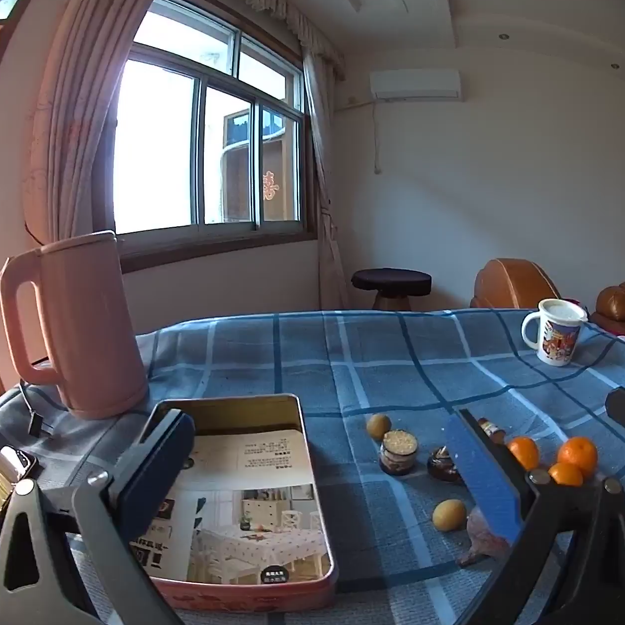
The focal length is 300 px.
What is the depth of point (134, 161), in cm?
100.8
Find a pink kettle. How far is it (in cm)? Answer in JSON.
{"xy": [96, 370], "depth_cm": 30.6}
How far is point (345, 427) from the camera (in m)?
0.321
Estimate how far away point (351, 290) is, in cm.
264.6
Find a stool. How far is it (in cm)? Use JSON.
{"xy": [394, 284], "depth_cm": 208.3}
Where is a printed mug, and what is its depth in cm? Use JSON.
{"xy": [563, 318], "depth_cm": 38.2}
